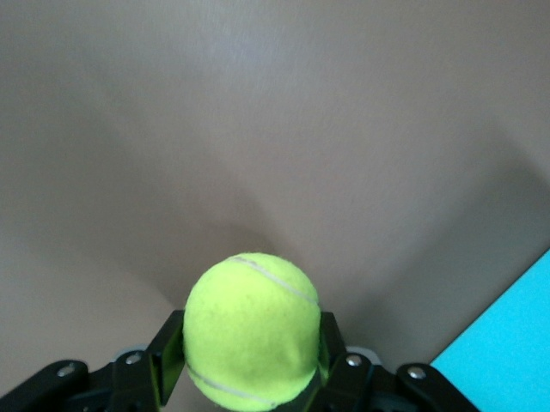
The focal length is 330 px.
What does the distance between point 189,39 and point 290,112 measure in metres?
0.066

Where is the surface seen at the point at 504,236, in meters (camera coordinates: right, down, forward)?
(0.127, 0.016, 0.185)

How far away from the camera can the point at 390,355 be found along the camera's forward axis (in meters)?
0.190

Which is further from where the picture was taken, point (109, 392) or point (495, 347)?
point (495, 347)

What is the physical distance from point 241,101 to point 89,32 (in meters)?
0.088

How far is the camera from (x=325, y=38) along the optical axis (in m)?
0.176

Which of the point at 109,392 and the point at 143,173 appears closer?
the point at 109,392

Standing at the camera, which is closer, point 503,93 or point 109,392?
point 109,392

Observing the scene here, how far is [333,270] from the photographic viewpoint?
18.7 cm

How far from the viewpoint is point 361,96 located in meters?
0.179

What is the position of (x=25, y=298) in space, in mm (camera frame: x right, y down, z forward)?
(-143, 52, 187)

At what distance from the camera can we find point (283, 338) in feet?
0.424

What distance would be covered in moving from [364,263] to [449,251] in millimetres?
48

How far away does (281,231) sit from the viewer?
7.27 inches

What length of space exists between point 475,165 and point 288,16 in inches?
5.11

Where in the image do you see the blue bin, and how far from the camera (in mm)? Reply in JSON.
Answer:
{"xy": [507, 343], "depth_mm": 190}

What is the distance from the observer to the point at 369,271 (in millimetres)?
187

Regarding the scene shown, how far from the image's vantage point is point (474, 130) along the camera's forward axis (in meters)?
0.180
